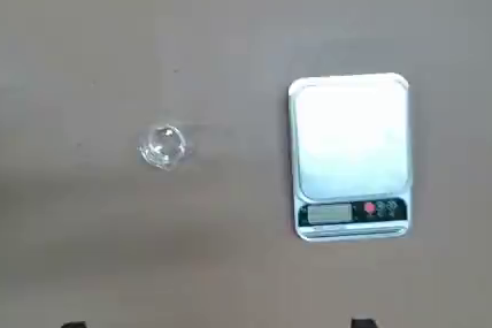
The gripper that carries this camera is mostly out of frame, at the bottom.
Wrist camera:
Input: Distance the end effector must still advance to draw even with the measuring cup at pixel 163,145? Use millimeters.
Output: around 418 millimeters
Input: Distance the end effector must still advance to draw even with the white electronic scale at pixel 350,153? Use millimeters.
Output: around 388 millimeters
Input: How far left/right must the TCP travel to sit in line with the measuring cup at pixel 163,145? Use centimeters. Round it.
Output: 10 centimeters to the left
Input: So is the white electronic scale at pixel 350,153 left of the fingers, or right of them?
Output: right
